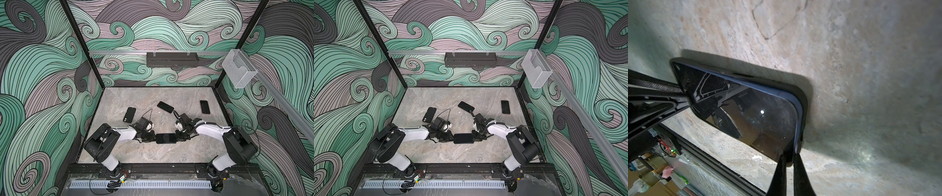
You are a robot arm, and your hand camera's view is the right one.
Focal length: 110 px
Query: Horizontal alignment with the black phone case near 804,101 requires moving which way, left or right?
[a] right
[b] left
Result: [a] right
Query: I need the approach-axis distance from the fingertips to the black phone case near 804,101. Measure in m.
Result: 0.006 metres
